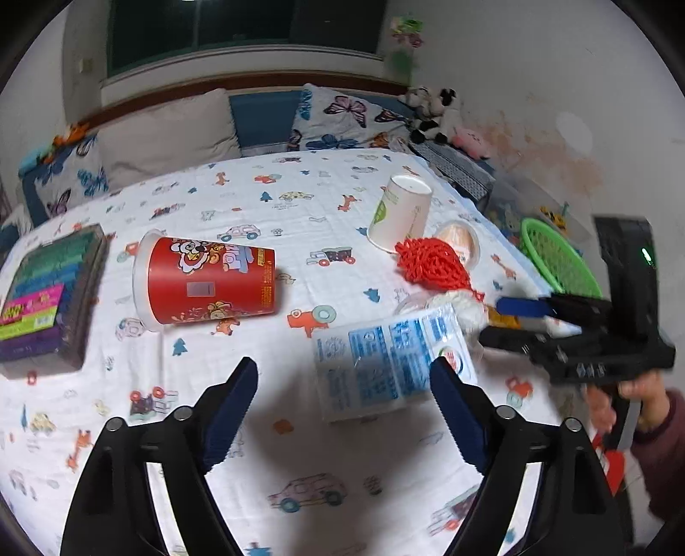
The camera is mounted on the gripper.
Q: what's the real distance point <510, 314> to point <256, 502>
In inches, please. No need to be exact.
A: 11 inches
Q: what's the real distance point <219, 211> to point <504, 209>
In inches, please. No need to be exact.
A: 38 inches
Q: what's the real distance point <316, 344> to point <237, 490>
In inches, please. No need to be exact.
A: 5 inches
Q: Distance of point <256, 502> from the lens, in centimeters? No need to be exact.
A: 13 centimeters
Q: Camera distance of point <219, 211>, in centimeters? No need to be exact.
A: 33 centimeters
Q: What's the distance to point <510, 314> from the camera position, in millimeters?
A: 217 millimeters
